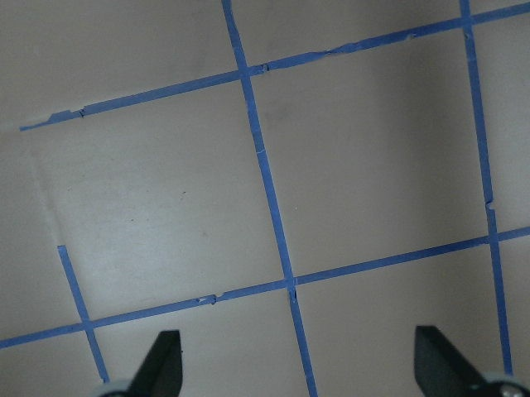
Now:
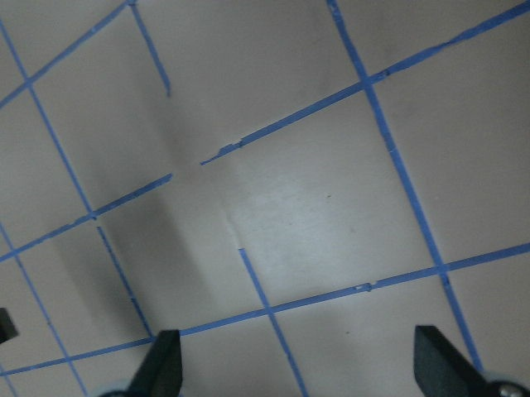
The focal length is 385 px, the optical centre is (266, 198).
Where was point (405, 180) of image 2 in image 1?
[268, 186]
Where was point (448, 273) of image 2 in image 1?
[296, 287]
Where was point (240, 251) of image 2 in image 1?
[59, 248]
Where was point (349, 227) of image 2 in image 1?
[201, 231]
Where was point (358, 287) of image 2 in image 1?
[201, 299]
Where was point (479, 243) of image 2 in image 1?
[329, 259]
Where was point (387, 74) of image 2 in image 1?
[267, 69]
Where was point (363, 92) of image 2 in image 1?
[239, 82]
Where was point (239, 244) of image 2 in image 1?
[60, 239]
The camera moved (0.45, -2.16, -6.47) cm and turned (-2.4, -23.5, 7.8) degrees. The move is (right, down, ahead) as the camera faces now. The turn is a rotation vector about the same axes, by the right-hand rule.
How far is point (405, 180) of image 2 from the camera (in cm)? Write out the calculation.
In image 1: (268, 186)
Lens distortion: small
Without the rotation = (268, 186) rotated by (2.4, 23.5, -7.8) degrees = (432, 156)
Parallax in x = 432 - 405 = 27 px
Pixels from centre = 432 - 266 = 166 px
Depth = (focal length * move right - pixels from centre * move ahead) / parallax = (385 * 0.45 - 166 * (-6.47)) / 27 = (173.25 - (-1074.02)) / 27 = 1247.27 / 27 = 46.2 cm
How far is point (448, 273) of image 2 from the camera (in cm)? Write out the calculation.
In image 1: (296, 287)
Lens distortion: small
Without the rotation = (296, 287) rotated by (2.4, 23.5, -7.8) degrees = (482, 264)
Parallax in x = 482 - 448 = 34 px
Pixels from centre = 482 - 266 = 216 px
Depth = (focal length * move right - pixels from centre * move ahead) / parallax = (385 * 0.45 - 216 * (-6.47)) / 34 = (173.25 - (-1397.52)) / 34 = 1570.77 / 34 = 46.2 cm
